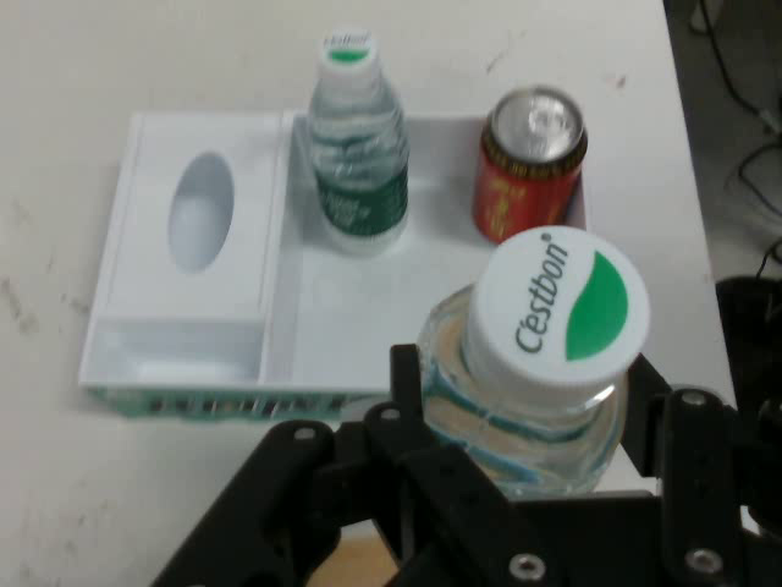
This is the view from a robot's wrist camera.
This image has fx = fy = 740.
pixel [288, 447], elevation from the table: 34.2 centimetres
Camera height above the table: 47.6 centimetres
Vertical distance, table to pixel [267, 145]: 7.7 centimetres
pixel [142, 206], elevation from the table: 7.7 centimetres
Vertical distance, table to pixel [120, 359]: 4.0 centimetres
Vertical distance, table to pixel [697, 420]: 34.5 centimetres
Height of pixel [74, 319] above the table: 0.0 centimetres
